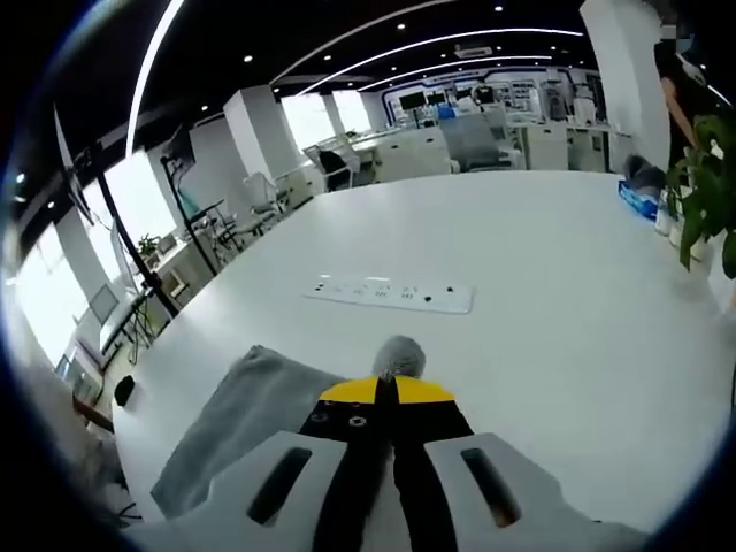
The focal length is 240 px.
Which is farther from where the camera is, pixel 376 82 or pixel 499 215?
pixel 376 82

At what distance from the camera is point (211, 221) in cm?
184.6

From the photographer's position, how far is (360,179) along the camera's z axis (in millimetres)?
2310

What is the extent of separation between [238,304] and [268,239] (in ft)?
1.162

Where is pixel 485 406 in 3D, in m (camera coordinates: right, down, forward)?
(0.097, 0.127, 0.182)

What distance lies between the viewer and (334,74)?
4171mm

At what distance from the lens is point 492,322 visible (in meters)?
0.258

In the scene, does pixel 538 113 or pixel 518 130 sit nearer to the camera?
pixel 518 130

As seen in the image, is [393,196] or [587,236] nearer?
[587,236]

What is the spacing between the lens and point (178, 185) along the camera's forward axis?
1.257 meters

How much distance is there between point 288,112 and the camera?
4325 millimetres

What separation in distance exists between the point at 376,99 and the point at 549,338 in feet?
24.434

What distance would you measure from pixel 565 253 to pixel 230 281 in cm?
76.3

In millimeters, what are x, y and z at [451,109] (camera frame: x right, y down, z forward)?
(899, -2015, 2518)

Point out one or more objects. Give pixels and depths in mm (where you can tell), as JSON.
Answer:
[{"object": "plant", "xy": [704, 190]}, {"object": "power strip", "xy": [389, 294], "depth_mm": 355}, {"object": "white worktop", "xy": [552, 265], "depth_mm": 293}]

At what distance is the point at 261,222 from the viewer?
106.18 inches

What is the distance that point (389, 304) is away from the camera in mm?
339

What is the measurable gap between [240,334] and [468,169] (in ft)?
6.806
